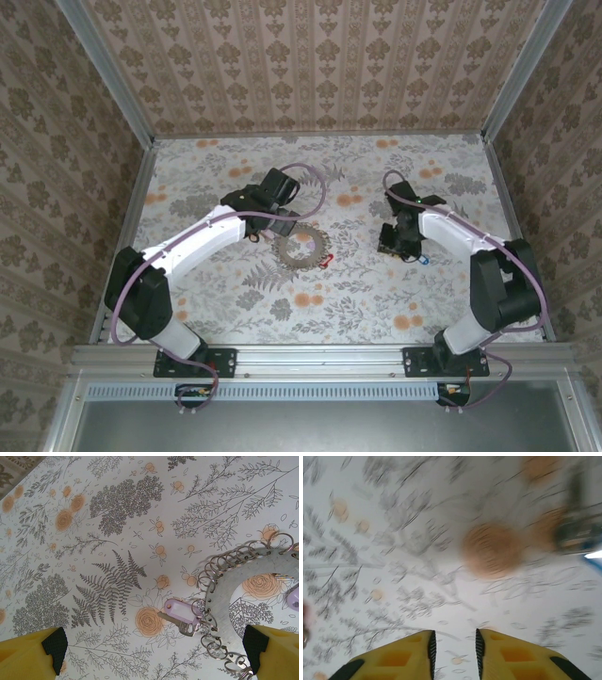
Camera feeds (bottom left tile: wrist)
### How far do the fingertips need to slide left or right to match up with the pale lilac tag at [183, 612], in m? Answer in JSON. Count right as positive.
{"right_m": 0.04}

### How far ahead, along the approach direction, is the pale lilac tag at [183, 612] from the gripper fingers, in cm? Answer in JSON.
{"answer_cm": 11}

